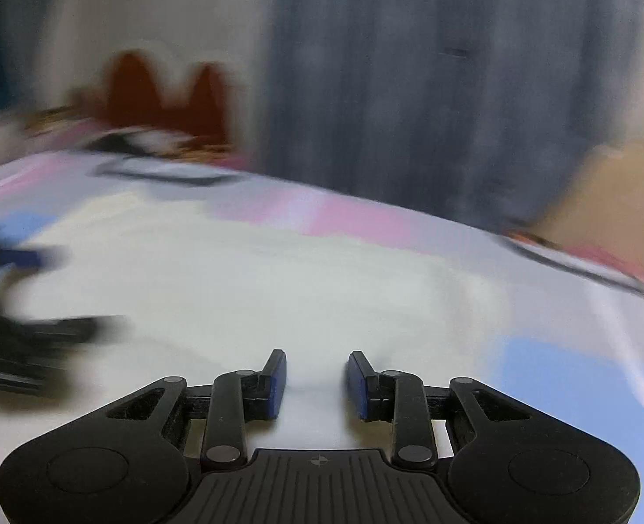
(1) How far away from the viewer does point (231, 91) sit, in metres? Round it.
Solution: about 1.13 metres
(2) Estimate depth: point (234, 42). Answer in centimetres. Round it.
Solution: about 106 centimetres
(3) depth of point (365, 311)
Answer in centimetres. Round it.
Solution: about 17 centimetres
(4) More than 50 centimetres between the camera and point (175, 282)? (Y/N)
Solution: N
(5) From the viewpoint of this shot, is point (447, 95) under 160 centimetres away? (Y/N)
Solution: Y
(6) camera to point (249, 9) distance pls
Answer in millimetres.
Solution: about 980 millimetres
